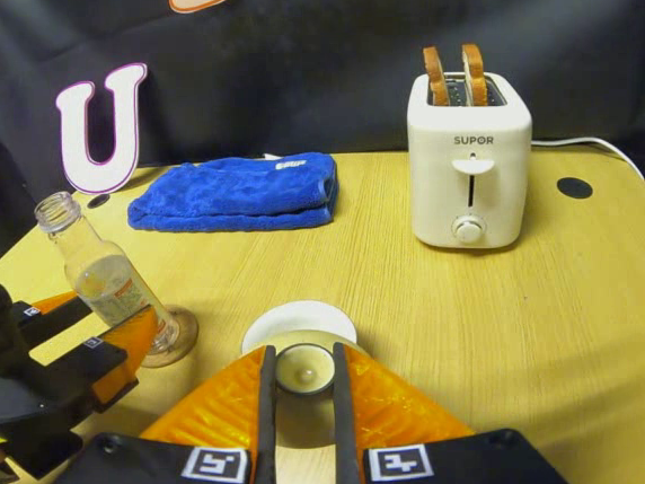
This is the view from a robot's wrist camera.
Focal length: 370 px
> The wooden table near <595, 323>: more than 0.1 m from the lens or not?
Yep
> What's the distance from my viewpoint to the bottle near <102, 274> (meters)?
0.259 m
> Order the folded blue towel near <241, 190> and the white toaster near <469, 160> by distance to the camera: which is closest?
The white toaster
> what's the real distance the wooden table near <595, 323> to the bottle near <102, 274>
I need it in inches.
17.5 in
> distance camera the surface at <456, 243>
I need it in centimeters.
37.7 cm
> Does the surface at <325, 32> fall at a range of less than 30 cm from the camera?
Nope
